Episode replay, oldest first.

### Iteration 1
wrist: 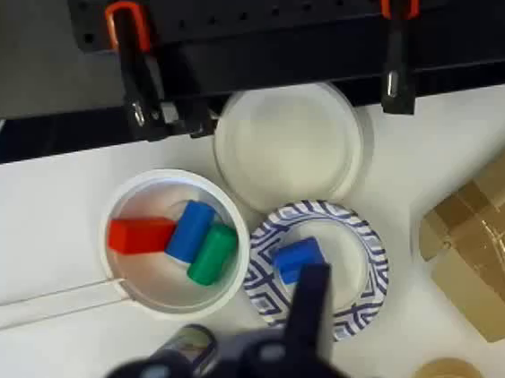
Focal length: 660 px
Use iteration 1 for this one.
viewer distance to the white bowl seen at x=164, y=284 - 29 in

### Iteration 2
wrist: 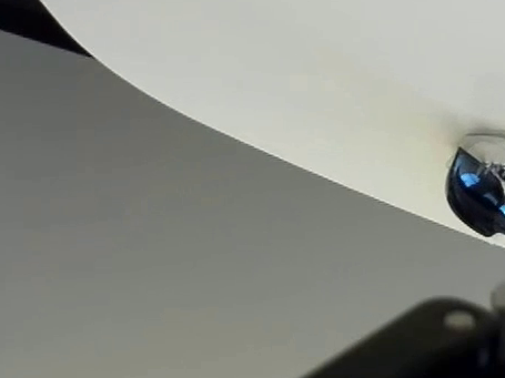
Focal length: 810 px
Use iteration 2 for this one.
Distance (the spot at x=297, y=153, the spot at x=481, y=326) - 23 in
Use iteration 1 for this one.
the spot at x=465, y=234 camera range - 24 in
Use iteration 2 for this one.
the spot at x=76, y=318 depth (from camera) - 109 in
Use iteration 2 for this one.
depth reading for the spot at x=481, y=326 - 4 in
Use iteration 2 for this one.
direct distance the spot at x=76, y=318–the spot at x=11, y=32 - 42 in
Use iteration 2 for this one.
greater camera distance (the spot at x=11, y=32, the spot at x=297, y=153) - The spot at x=11, y=32
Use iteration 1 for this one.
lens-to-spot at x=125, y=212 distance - 29 in
